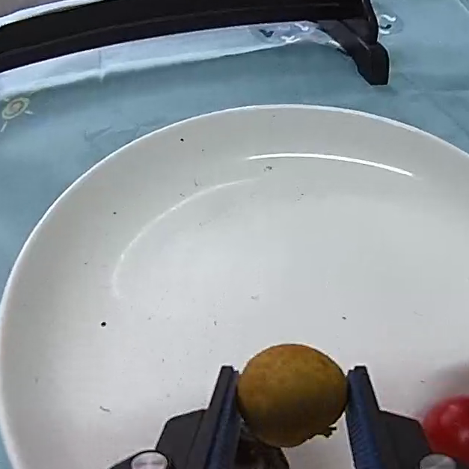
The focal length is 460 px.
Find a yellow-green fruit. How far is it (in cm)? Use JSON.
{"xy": [292, 393], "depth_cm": 10.7}
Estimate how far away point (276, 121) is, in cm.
25.2
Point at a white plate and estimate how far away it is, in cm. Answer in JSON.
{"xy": [230, 234], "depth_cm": 22.7}
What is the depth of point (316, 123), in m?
0.254
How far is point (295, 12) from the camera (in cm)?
35.0
